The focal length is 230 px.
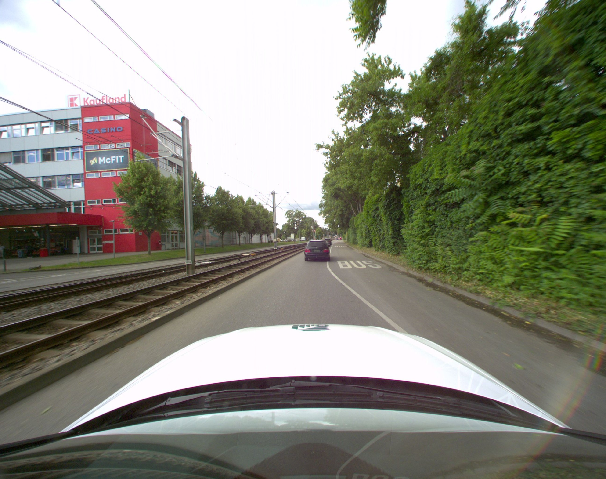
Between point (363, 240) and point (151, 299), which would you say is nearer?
point (151, 299)

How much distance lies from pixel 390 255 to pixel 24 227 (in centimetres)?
4816

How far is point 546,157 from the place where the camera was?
408 cm

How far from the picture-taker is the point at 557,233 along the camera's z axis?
12.9ft

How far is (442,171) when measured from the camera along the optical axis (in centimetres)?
710

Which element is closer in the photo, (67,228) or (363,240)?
(363,240)

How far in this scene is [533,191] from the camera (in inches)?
173

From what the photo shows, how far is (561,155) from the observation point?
387 cm

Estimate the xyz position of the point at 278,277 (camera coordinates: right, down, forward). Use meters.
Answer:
(-1.15, 1.53, 8.95)

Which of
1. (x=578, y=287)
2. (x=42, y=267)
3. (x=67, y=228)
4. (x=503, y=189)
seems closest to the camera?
(x=578, y=287)

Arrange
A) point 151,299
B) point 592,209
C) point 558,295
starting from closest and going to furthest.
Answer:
1. point 592,209
2. point 558,295
3. point 151,299

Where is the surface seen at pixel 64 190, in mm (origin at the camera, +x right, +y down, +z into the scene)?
(-37274, -7305, 34818)

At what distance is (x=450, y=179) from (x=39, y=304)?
11.7m

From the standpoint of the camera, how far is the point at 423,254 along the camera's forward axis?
8767mm

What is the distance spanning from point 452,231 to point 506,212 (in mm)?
2427

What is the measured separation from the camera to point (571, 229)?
3822 millimetres

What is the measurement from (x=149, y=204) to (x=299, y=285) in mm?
27417

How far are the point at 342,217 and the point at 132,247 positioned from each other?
35.5 metres

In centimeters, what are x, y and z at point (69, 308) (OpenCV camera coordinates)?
(-578, 168, 551)

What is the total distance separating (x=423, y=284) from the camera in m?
7.17

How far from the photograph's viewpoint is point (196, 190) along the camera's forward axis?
3455cm

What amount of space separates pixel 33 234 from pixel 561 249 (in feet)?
160

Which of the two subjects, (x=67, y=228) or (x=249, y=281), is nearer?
(x=249, y=281)
